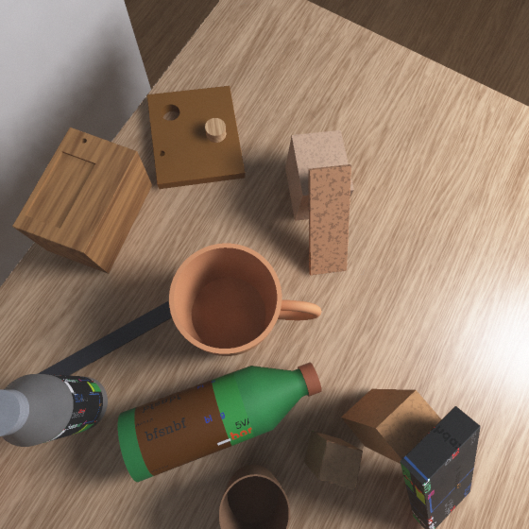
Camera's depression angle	74 deg
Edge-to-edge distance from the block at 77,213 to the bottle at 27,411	109 mm
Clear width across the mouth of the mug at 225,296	90 mm
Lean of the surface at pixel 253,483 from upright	90 deg
